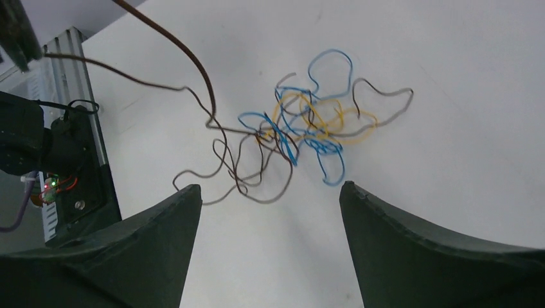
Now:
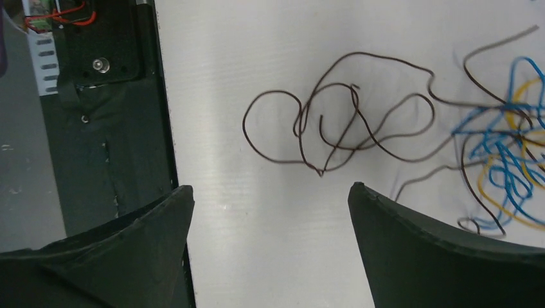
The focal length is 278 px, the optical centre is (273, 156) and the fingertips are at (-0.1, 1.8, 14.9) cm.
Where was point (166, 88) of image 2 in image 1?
[119, 203]
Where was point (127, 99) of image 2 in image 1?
[98, 219]
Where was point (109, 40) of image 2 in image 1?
[85, 189]
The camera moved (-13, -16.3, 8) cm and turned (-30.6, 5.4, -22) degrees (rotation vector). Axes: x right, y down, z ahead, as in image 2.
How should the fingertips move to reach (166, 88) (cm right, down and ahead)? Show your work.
Match in image 1: (119, 203)
Lens distortion: small
Corrected for the turn = (119, 203) rotated by (30.6, -5.4, 22) degrees = (85, -31)
Shift in y = -31 - 88 = -119 px
Pixels from centre = -31 - 156 = -187 px
Depth = (focal length × move down - pixels from centre × move ahead) / shift = (278 × (-16.3) - (-187) × 8) / (-119) = (-4531.4 - (-1496)) / (-119) = -3035.4 / (-119) = 25.5 cm
Right of the camera = (x - centre x) × depth / focal length = (166 - 273) × 25.5 / 278 = -9.8 cm
Down from the camera = (y - centre y) × depth / focal length = (88 - 156) × 25.5 / 278 = -6.2 cm
From the fingertips = (right, down, depth) - fingertips = (-9.8, -6.2, 25.5) - (-0.1, 1.8, 14.9) = (-9.7, -8.0, 10.6) cm
Between the fingers? no
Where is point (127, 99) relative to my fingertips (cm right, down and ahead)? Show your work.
Match in image 1: (98, 219)
Lens distortion: small
Corrected for the turn = (98, 219) rotated by (30.6, -5.4, 22) degrees = (58, -22)
Shift in y = -22 - 99 = -121 px
Pixels from centre = -22 - 156 = -178 px
Depth = (focal length × move down - pixels from centre × move ahead) / shift = (278 × (-16.3) - (-178) × 8) / (-121) = (-4531.4 - (-1424)) / (-121) = -3107.4 / (-121) = 25.7 cm
Right of the camera ≈ -13.6 cm
Down from the camera ≈ -5.4 cm
From the fingertips = (right, down, depth) - fingertips = (-13.6, -5.4, 25.7) - (-0.1, 1.8, 14.9) = (-13.5, -7.2, 10.8) cm
Between the fingers? no
